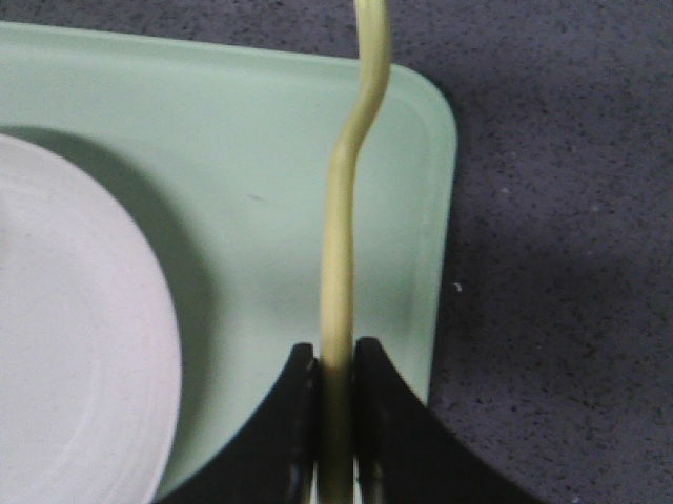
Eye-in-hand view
Prompt: the spot at pixel (136, 229) vs the spot at pixel (495, 62), which is further away
Response: the spot at pixel (495, 62)

Prompt: How far into the scene is the spot at pixel (207, 433), counting from the camera?
Response: 21.7 centimeters

Prompt: How far is the spot at pixel (310, 255) from where the picture was taken?
Response: 22.3 centimeters

Prompt: Need depth of the spot at pixel (513, 361) from the camera.
Response: 21.9 centimeters

Prompt: Report the depth value at the spot at pixel (480, 350).
Response: 22.0 centimeters

Prompt: Camera-to-spot at pixel (197, 28) range?
Response: 23.5 centimeters

